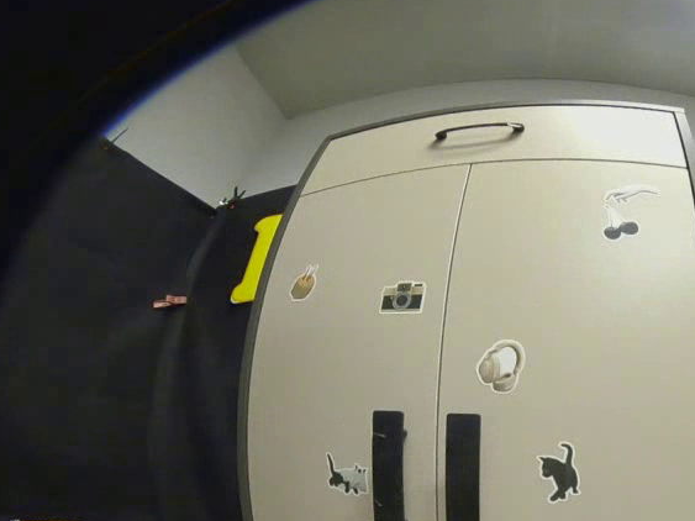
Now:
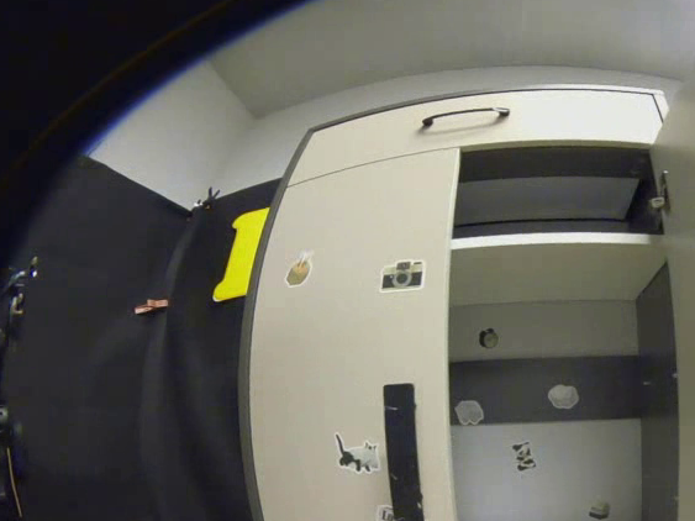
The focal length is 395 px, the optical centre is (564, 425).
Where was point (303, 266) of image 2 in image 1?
[307, 279]
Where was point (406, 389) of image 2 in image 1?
[395, 417]
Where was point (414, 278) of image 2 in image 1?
[413, 300]
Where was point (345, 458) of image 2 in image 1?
[334, 478]
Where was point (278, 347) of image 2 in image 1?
[278, 362]
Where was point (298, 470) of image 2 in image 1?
[289, 485]
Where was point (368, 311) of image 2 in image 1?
[366, 332]
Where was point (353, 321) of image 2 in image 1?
[350, 342]
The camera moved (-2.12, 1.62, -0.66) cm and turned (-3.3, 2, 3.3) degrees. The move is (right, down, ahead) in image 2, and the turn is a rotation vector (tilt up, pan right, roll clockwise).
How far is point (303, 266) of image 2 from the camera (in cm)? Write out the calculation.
Match in image 1: (307, 279)
Lens distortion: too large to triangulate
Estimated depth ≈ 32.8 cm
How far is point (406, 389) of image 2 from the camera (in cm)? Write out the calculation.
Match in image 1: (395, 417)
Lens distortion: too large to triangulate
Estimated depth ≈ 31.6 cm
